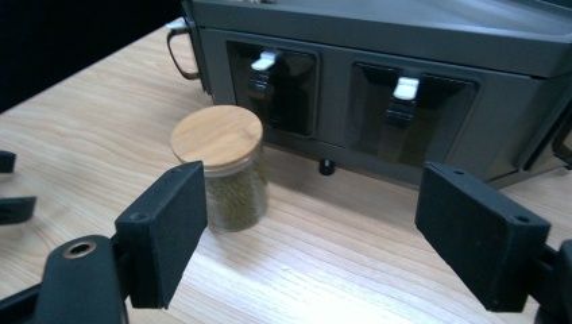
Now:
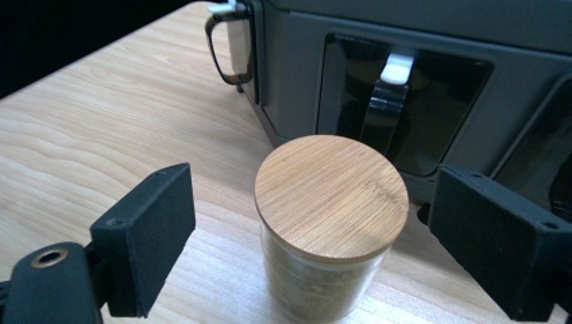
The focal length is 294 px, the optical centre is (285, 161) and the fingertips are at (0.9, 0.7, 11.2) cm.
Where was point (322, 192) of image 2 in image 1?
[210, 135]
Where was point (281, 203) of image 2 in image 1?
[183, 141]
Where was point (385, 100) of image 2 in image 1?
[257, 81]
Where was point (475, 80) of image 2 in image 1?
[313, 67]
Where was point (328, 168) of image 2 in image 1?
[218, 122]
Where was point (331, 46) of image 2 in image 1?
[230, 49]
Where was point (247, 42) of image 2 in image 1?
[192, 49]
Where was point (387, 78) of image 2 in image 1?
[255, 67]
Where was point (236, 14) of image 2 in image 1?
[186, 29]
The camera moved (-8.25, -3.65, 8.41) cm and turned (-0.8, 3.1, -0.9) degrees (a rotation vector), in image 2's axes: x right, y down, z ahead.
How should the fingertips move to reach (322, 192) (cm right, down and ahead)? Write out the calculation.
Same point in image 1: (210, 135)
Lens distortion: small
Corrected for the turn = (210, 135) rotated by (0.8, -3.1, 0.9) degrees = (193, 129)
Parallax in x = 193 - 322 = -129 px
Pixels from centre = 193 - 285 = -92 px
Depth = (focal length * move right - pixels from centre * move ahead) / parallax = (294 * (-8.25) - (-92) * 8.41) / (-129) = (-2425.5 - (-773.72)) / (-129) = -1651.78 / (-129) = 12.8 cm
Right of the camera = (x - centre x) * depth / focal length = (322 - 285) * 12.8 / 294 = 1.6 cm
Down from the camera = (y - centre y) * depth / focal length = (192 - 161) * 12.8 / 294 = 1.3 cm
From the fingertips = (right, down, depth) - fingertips = (1.6, 1.3, 12.8) - (0.9, 0.7, 11.2) = (0.7, 0.6, 1.6) cm
Is that point where the fingertips would close? maybe
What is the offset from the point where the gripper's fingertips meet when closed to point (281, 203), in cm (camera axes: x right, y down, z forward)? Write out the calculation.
Same point in image 1: (183, 141)
Lens distortion: small
Corrected for the turn = (183, 141) rotated by (0.8, -3.1, 0.9) degrees = (165, 135)
Parallax in x = 165 - 281 = -116 px
Pixels from centre = 165 - 285 = -120 px
Depth = (focal length * move right - pixels from centre * move ahead) / parallax = (294 * (-8.25) - (-120) * 8.41) / (-116) = (-2425.5 - (-1009.2)) / (-116) = -1416.3 / (-116) = 12.2 cm
Right of the camera = (x - centre x) * depth / focal length = (281 - 285) * 12.2 / 294 = -0.2 cm
Down from the camera = (y - centre y) * depth / focal length = (203 - 161) * 12.2 / 294 = 1.7 cm
From the fingertips = (right, down, depth) - fingertips = (-0.2, 1.7, 12.2) - (0.9, 0.7, 11.2) = (-1.1, 1.0, 1.0) cm
Is that point where the fingertips would close? maybe
